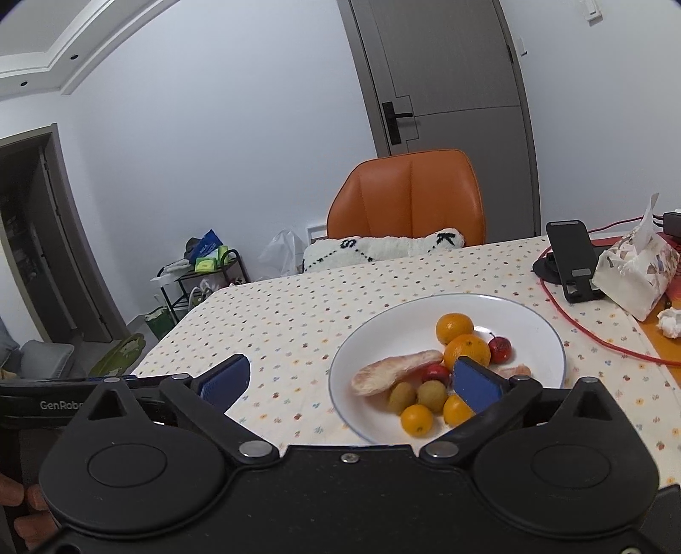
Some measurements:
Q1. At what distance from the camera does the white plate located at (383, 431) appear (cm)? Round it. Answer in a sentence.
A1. The depth of the white plate located at (383, 431) is 23 cm.

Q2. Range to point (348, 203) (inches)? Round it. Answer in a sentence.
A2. Seen from the camera, point (348, 203) lies at a depth of 36 in.

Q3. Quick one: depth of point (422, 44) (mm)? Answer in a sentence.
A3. Point (422, 44) is at a depth of 1291 mm.

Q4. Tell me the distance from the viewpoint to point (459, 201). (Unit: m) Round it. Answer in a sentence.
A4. Measured from the camera, point (459, 201) is 0.72 m away.

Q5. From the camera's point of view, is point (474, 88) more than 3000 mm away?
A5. No.

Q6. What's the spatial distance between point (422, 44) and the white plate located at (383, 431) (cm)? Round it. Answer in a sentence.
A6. The 3D distance between point (422, 44) and the white plate located at (383, 431) comes to 176 cm.

